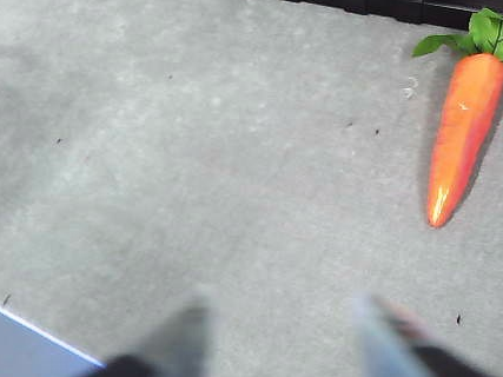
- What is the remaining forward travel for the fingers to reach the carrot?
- I'd say 32.2 centimeters.
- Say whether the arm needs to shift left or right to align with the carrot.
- Easy: right.
